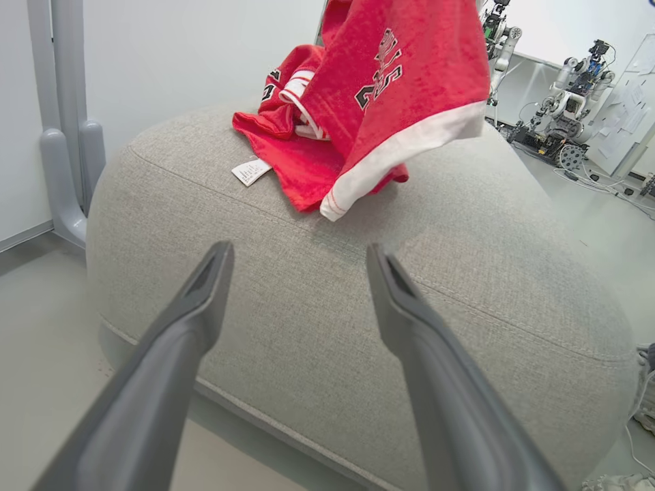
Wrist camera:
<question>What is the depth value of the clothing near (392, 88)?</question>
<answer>Estimated at 8.8 inches.</answer>
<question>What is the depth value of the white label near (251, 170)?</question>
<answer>Estimated at 11.5 inches.</answer>
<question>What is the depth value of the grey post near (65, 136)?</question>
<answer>Estimated at 18.2 inches.</answer>
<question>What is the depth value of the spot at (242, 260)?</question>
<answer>Estimated at 10.8 inches.</answer>
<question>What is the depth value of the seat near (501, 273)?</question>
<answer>Estimated at 11.2 inches.</answer>
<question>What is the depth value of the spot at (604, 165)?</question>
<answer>Estimated at 109.7 inches.</answer>
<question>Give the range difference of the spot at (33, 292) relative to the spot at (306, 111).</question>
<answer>by 6.4 inches</answer>
